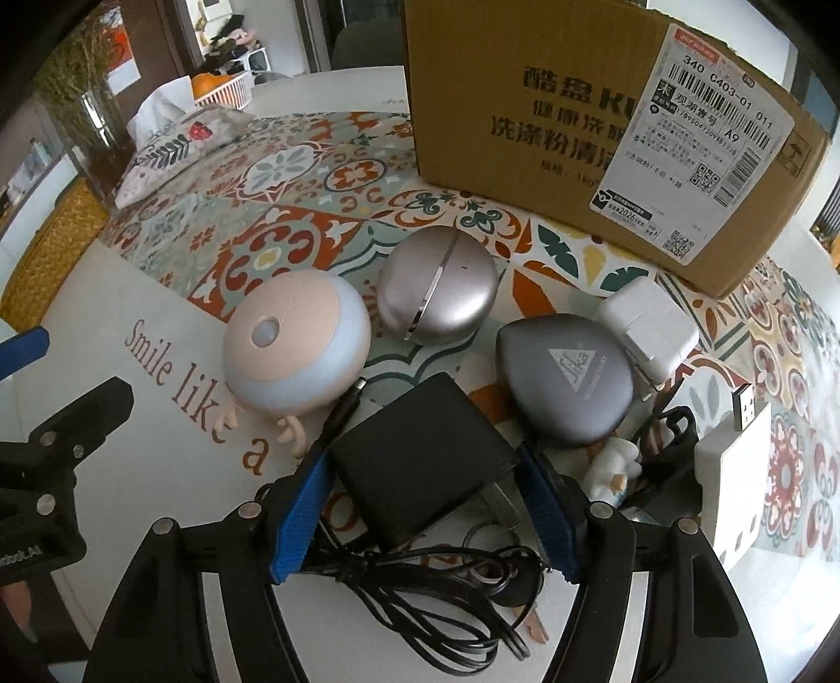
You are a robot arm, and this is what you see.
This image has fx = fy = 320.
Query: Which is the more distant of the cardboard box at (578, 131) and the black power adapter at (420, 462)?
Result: The cardboard box lies farther out.
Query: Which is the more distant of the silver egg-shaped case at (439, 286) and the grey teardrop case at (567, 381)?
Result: The silver egg-shaped case lies farther out.
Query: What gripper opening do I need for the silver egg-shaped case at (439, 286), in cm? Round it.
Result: That'd be about 5 centimetres.
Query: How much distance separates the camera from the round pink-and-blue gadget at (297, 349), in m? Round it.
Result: The depth is 0.12 metres.
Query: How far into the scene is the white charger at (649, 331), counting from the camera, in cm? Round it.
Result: Looks like 11 centimetres.
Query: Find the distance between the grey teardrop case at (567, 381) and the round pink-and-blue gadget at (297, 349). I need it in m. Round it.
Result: Around 0.10 metres, point to point.
